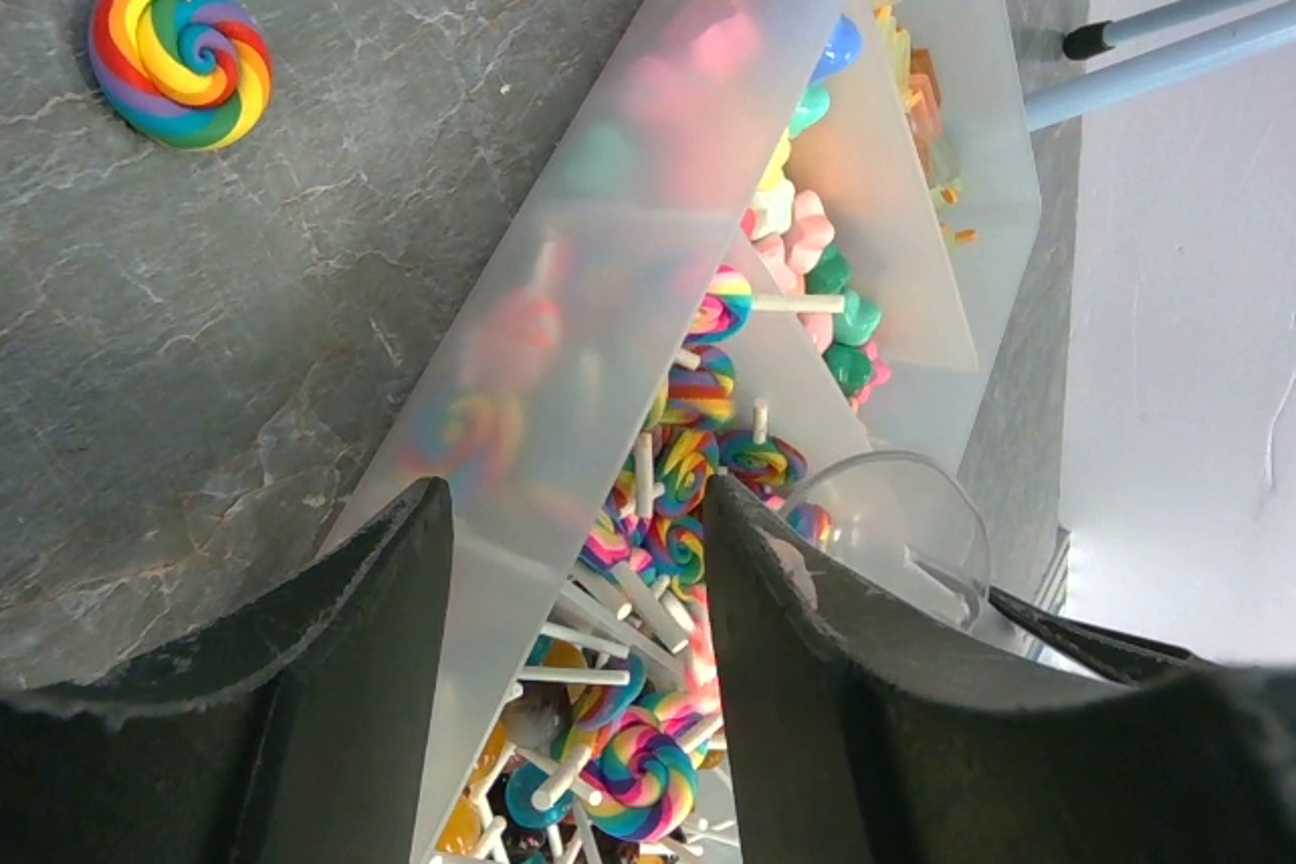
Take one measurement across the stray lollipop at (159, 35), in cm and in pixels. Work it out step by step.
Real size ≈ 2.3 cm
Opposite edges: (89, 55), (242, 12)
Size in the image = √((242 − 89)² + (55 − 12)²) = 159 px
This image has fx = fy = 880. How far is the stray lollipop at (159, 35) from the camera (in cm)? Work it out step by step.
Distance = focal length × real size ÷ size in the image = 880 × 2.3 ÷ 159 = 12.7 cm
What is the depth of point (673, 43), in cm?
20.0
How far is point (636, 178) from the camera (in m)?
0.183
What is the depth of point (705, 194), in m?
0.170
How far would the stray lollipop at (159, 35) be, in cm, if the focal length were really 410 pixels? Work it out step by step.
Distance = focal length × real size ÷ size in the image = 410 × 2.3 ÷ 159 = 5.9 cm
